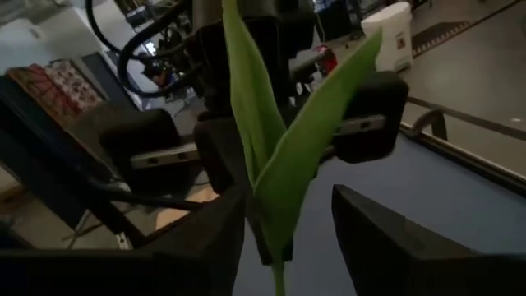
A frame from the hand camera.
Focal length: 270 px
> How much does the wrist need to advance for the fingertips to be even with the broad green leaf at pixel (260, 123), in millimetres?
approximately 12 millimeters
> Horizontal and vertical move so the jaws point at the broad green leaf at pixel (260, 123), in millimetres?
13 millimeters left and 27 millimeters up
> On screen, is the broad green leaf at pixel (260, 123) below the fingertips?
no
